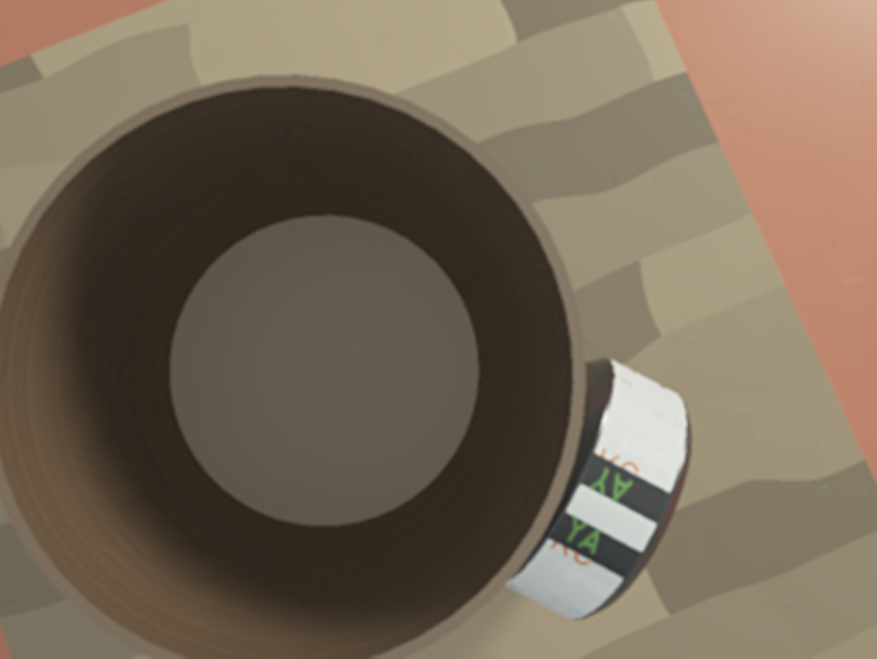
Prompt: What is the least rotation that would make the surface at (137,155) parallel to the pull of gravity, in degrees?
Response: 0

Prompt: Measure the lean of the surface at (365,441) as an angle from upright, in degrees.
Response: 90

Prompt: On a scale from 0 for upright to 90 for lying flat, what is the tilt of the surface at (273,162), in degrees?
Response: 1

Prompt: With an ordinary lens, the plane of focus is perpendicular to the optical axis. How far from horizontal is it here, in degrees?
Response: 5

